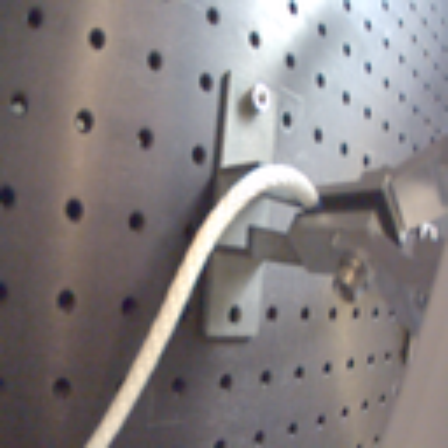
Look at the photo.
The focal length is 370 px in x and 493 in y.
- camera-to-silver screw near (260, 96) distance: 6.4 inches
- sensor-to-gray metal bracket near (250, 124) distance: 6.4 inches
